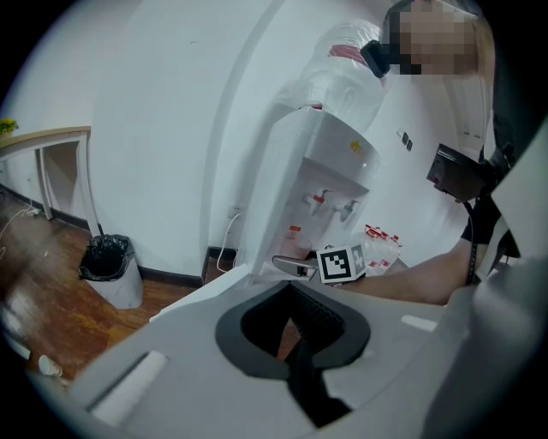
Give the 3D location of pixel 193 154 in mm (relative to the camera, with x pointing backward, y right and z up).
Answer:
(-309, -232, 181)

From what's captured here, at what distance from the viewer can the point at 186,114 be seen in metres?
0.249

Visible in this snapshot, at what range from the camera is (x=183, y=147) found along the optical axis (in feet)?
0.954

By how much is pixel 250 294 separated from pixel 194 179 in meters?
0.385

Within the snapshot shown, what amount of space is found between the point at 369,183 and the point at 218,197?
2.101ft

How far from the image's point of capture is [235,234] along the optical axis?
74.4 centimetres

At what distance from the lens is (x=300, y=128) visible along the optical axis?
0.213 metres

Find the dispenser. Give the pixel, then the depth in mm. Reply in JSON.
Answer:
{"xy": [317, 171], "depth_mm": 261}

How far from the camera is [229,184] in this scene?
0.613 metres

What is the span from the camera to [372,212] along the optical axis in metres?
1.012

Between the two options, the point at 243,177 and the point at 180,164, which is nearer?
the point at 180,164

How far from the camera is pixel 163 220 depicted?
368 millimetres

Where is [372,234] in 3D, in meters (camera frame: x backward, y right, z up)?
(-1.066, 0.932, -0.154)

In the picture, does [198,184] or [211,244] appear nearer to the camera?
[198,184]

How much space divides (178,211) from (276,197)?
340 millimetres

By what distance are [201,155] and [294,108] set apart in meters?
0.295

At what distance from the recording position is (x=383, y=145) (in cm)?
73.6

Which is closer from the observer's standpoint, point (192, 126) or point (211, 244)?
point (192, 126)
